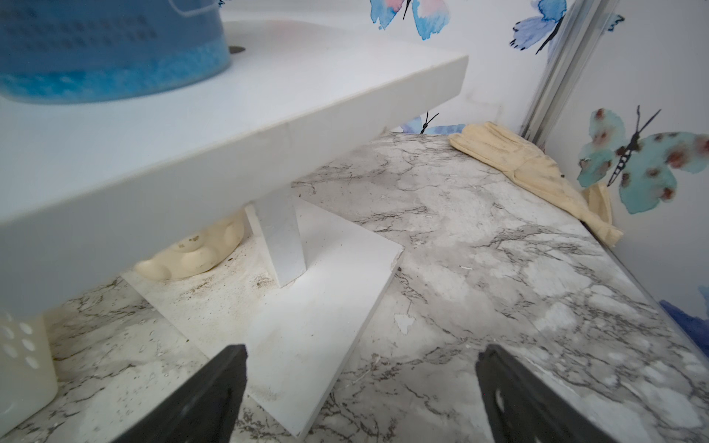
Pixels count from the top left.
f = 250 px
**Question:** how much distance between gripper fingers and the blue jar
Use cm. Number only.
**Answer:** 11.5

